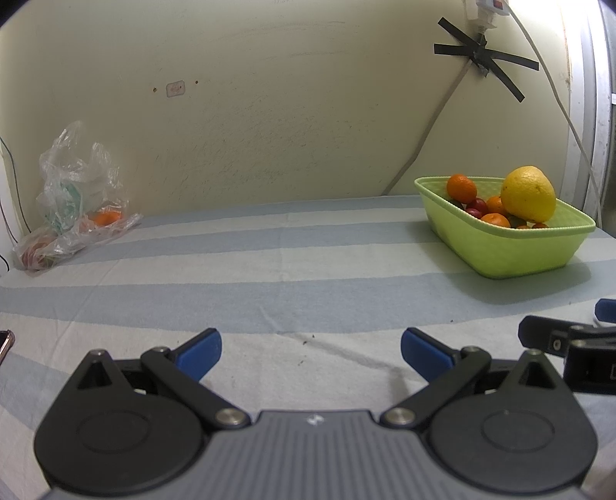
The camera sees the light green basket at pixel (512, 250) at a depth of 18.7 cm.
Measured from the camera, the closer of the big yellow citrus fruit at pixel (529, 193) and the point at (296, 336) is the point at (296, 336).
Between the point at (471, 101) and the point at (376, 274), the more distant from the lens is the point at (471, 101).
